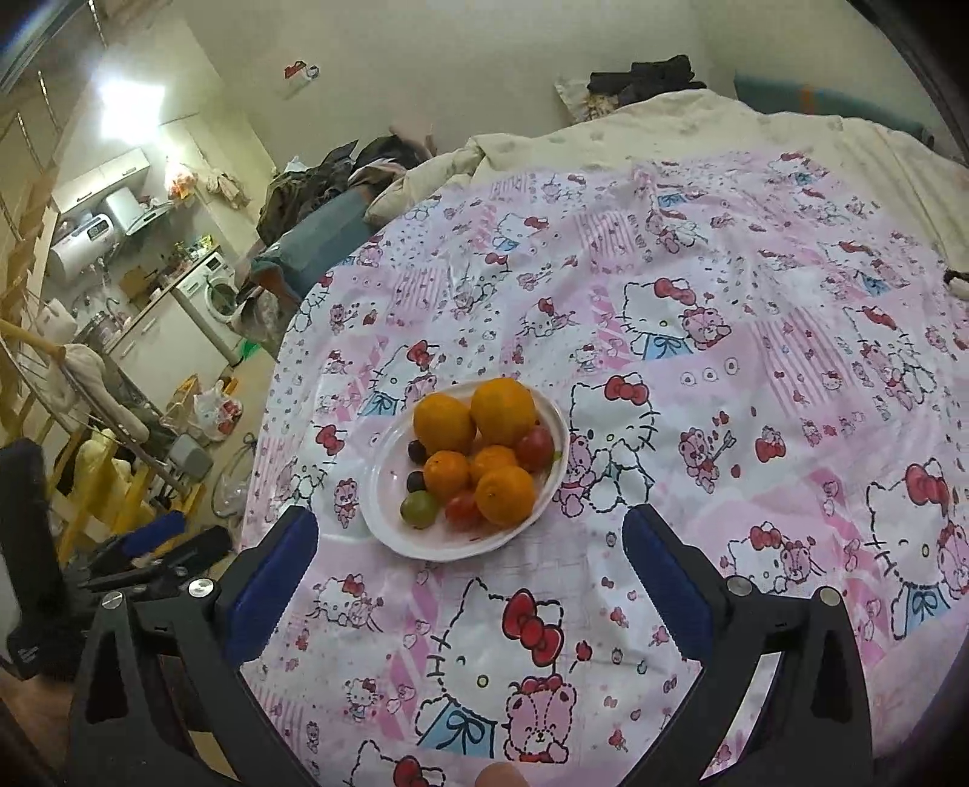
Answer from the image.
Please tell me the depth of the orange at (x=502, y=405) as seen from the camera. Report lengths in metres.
approx. 0.313 metres
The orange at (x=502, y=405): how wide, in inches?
approx. 2.1 inches
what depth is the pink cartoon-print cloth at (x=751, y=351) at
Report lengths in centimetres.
approx. 26.2 centimetres
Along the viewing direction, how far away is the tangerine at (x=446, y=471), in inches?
approx. 12.2 inches
